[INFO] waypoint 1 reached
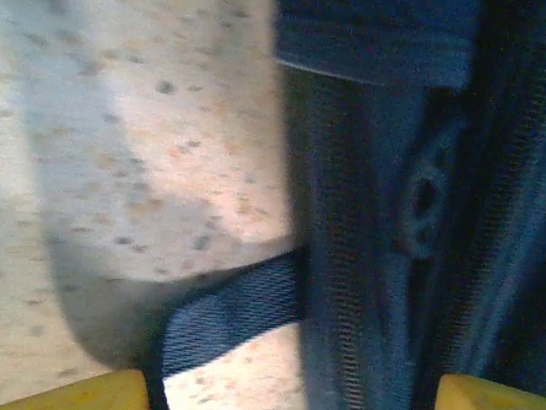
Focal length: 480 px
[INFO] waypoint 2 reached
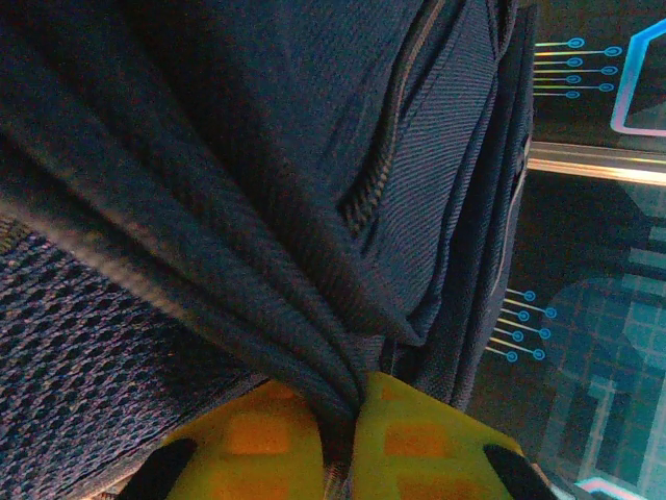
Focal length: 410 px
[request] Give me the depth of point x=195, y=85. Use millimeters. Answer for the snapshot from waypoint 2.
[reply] 72 mm
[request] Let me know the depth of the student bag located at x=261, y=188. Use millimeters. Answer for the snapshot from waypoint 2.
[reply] 84 mm
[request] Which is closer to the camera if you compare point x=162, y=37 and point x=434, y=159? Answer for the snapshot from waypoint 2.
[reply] Point x=162, y=37
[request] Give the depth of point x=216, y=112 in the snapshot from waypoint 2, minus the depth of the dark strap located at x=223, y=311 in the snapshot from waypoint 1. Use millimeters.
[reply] -54 mm
